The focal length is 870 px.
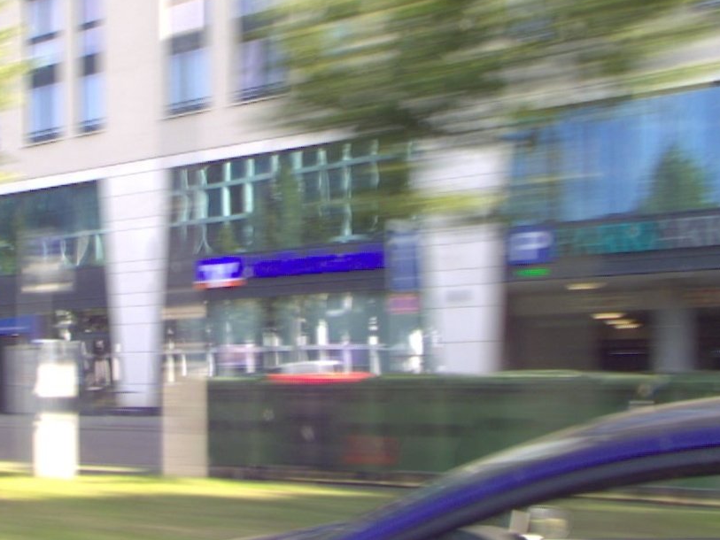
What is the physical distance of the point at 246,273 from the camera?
23.9 meters

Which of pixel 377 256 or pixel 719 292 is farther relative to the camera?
pixel 719 292

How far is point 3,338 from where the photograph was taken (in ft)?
87.7

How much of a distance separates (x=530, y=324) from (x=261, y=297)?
37.6 ft

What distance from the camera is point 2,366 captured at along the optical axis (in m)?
26.7

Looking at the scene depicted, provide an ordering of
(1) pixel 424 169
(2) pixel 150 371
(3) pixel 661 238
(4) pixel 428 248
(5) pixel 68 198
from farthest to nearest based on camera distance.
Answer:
1. (5) pixel 68 198
2. (2) pixel 150 371
3. (4) pixel 428 248
4. (3) pixel 661 238
5. (1) pixel 424 169

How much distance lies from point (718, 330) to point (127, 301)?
21.0m

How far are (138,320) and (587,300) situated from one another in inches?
495

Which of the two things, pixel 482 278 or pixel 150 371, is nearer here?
pixel 482 278

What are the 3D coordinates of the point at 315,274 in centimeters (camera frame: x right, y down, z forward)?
(-119, 12, 2318)

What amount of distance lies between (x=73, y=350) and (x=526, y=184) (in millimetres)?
20821

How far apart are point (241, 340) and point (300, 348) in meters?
1.83

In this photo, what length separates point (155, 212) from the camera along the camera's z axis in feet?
81.5

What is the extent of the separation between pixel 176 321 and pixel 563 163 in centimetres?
449

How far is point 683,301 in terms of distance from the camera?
21.9 metres

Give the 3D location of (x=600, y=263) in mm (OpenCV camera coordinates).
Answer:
(5149, -55, 20923)

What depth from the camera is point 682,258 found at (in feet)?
66.9

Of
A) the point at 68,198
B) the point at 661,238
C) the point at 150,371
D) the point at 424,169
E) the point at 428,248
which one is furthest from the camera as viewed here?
the point at 68,198

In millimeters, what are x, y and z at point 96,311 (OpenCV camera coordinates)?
(-8177, 1138, 26199)

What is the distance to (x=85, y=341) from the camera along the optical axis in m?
25.5

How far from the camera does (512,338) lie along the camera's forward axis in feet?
87.0

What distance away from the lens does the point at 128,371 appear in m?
24.7

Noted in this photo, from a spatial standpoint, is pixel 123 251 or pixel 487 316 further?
pixel 123 251
